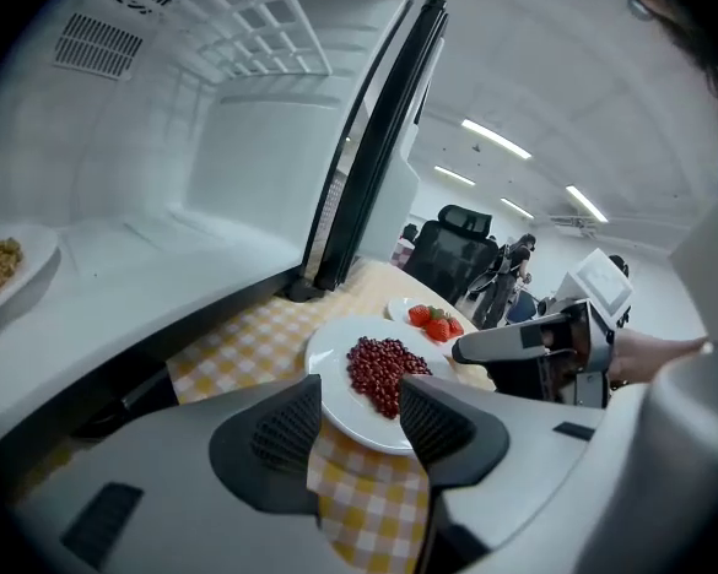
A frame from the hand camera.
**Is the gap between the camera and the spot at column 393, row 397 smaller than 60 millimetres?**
no

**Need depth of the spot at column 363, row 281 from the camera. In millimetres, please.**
The depth is 374 millimetres.

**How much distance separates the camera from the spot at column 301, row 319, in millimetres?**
Roughly 199 millimetres.

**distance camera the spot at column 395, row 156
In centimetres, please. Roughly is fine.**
Roughly 20 centimetres from the viewpoint.

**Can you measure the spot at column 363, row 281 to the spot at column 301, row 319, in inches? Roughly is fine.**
approx 8 inches

